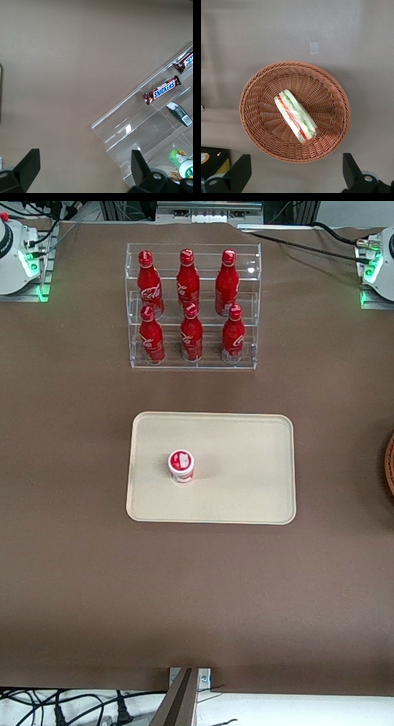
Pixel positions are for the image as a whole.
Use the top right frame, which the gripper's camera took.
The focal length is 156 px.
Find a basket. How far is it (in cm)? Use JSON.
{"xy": [258, 120], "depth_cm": 46.9}
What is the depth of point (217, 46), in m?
0.433
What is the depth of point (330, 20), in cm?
39.0
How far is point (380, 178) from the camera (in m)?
0.522
